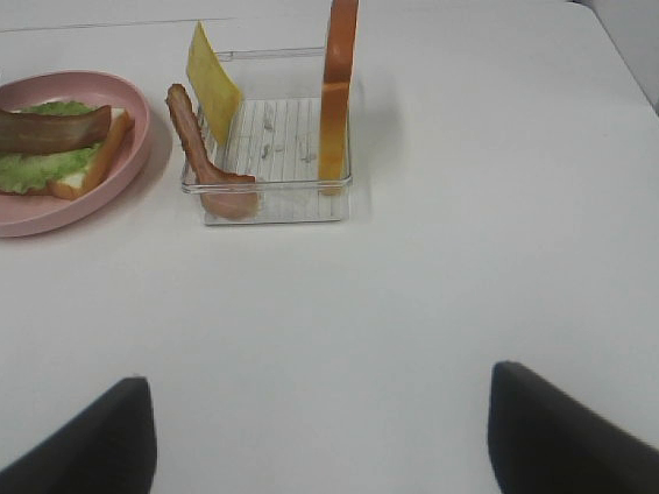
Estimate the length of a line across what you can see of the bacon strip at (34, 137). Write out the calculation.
True size ≈ 3.3 cm
Edge pixels: (34, 153), (35, 114)
Apparent size = √((35 − 34)² + (153 − 114)²) = 39 px
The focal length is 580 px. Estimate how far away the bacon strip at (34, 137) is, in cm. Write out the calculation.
Depth = focal length × true size ÷ apparent size = 580 × 3.3 ÷ 39 = 49.1 cm
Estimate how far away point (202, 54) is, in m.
0.52
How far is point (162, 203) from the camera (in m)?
0.50
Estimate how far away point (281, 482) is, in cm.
34.4
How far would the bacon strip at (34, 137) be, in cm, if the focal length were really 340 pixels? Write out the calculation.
Depth = focal length × true size ÷ apparent size = 340 × 3.3 ÷ 39 = 28.8 cm
